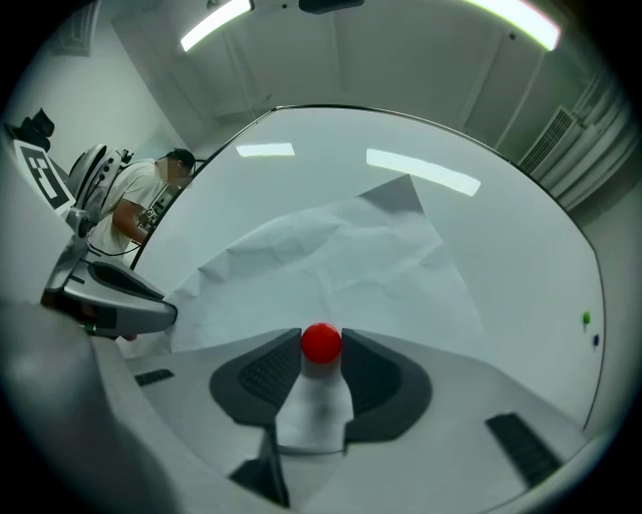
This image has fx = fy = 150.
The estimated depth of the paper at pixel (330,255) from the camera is 132 millimetres.
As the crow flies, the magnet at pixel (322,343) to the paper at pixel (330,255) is 72 millimetres.
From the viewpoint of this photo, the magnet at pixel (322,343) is 102 millimetres away.
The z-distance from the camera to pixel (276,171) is 193 millimetres.
